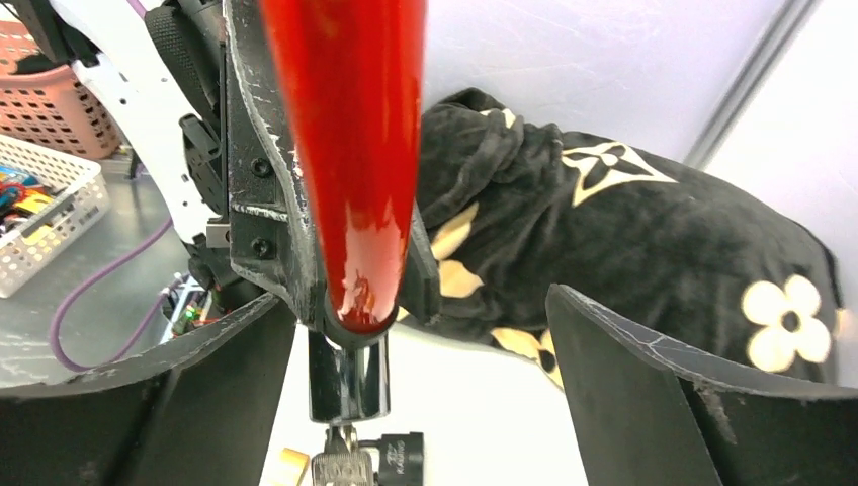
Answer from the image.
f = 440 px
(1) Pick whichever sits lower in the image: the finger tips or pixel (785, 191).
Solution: the finger tips
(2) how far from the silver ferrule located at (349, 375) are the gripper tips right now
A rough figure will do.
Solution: 4 centimeters
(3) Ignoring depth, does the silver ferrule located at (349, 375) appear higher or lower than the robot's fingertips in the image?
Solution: lower
